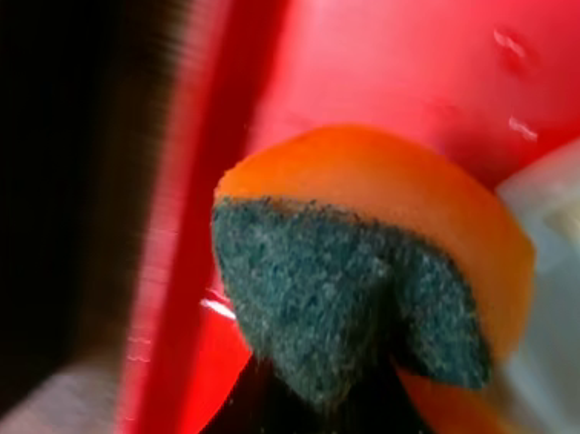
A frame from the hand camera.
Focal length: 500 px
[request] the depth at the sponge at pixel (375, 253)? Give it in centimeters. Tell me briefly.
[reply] Depth: 7.0 cm.
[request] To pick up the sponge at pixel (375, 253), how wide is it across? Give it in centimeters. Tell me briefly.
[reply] Best guess: 3.7 cm.
